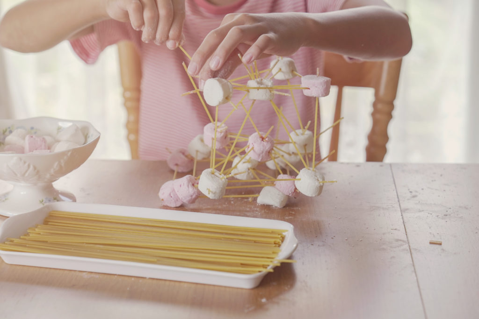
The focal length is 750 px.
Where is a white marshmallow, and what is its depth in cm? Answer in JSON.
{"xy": [310, 182], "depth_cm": 74.8}
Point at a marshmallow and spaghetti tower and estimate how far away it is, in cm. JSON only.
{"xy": [257, 143], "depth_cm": 78.0}
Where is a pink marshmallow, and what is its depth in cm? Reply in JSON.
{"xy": [259, 146], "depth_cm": 77.9}
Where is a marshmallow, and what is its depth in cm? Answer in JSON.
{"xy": [286, 156], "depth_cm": 85.0}
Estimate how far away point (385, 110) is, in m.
1.079
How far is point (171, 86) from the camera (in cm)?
109.3
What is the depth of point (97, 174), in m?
0.883
